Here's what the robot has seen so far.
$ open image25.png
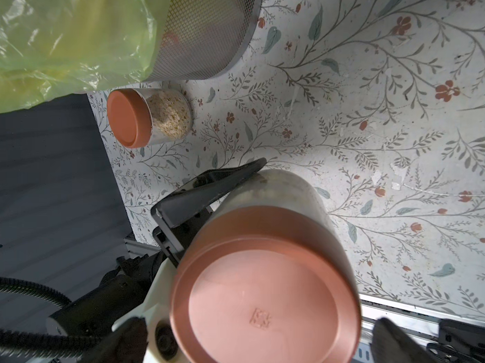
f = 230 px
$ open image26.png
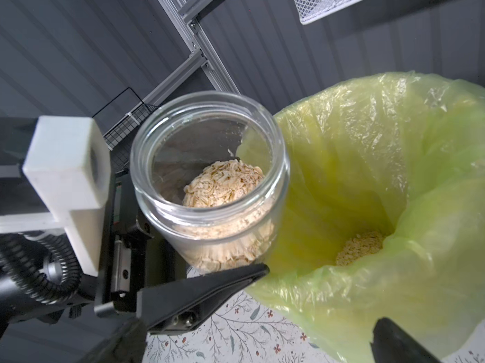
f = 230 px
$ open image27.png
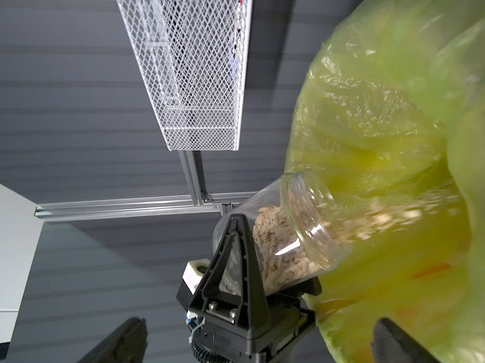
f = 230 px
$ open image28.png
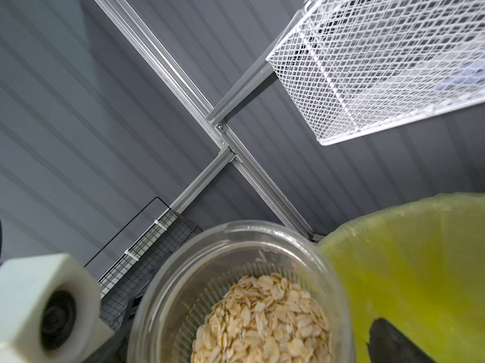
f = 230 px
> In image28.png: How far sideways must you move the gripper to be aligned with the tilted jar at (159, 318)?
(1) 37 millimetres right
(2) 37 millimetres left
(2) 37 millimetres left
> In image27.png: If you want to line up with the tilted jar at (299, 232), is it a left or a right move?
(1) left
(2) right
(2) right
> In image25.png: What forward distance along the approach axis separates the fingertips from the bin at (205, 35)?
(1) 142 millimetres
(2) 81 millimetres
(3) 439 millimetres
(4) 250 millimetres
(4) 250 millimetres
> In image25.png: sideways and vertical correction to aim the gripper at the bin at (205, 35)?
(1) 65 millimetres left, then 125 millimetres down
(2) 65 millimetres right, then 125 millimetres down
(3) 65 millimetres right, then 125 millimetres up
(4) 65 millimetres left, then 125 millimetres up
(4) 65 millimetres left, then 125 millimetres up
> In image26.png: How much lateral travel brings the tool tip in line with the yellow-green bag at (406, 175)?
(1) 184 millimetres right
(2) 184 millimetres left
(1) 184 millimetres right
